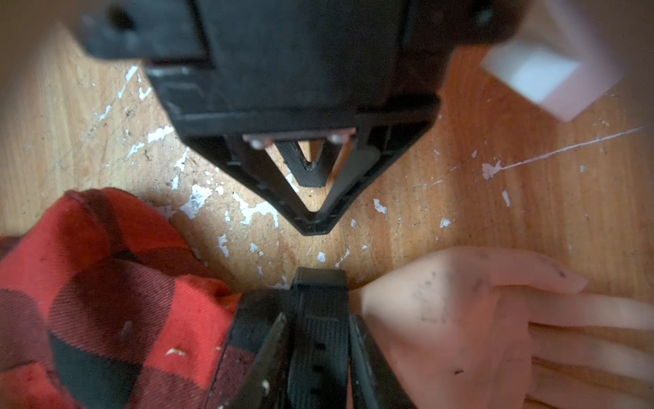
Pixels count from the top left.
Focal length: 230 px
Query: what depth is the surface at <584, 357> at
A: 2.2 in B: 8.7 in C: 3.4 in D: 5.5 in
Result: D
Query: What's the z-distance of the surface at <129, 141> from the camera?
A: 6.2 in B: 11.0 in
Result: A
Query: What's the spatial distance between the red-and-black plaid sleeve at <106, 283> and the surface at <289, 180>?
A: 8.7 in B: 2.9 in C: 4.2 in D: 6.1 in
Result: C
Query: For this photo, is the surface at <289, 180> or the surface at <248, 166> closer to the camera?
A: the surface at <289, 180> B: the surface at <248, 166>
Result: B
